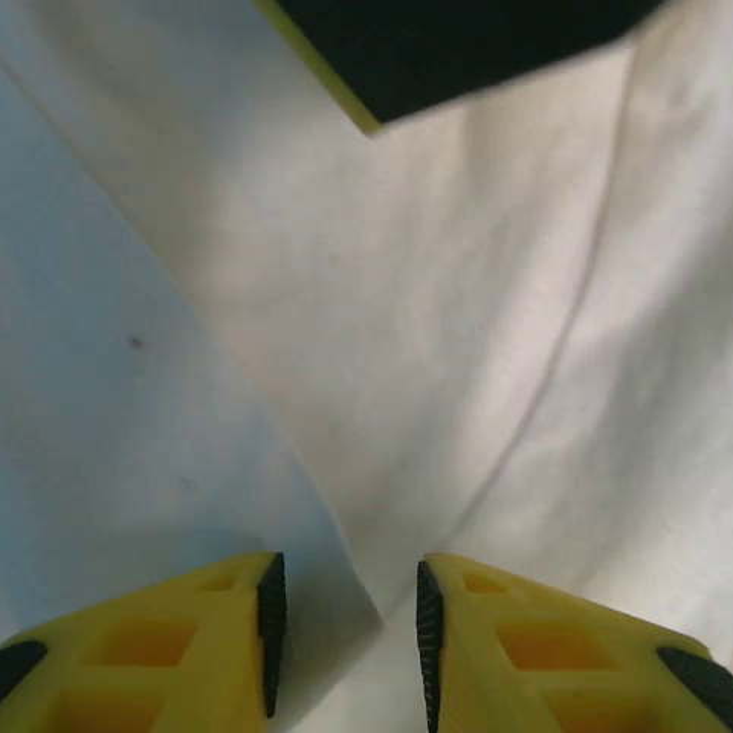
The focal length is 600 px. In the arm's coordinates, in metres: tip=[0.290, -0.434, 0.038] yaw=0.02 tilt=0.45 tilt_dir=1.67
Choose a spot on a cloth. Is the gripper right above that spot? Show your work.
Cloth: at (521, 316)
Where the gripper would land: (353, 543)
Gap right in the picture ≈ 0.031 m
Gap up in the picture ≈ 0.042 m
Picture right, in the arm's axes = (cos(yaw), sin(yaw)) = (cos(0.02), sin(0.02)) = (1.000, 0.020)
Picture up, in the arm's axes = (-sin(yaw), cos(yaw)) = (-0.020, 1.000)
Move = gap right × picture right + gap up × picture up = 0.031 × (1.000, 0.020) + 0.042 × (-0.020, 1.000) = (0.030, 0.043) m
Goal = tip + move = (0.290, -0.434) + (0.030, 0.043) = (0.320, -0.391) m
Distance to move = √(0.030² + 0.043²) = 0.052 m
Lined up (within 0.02 m)? 0.052 ≥ 0.02, so no
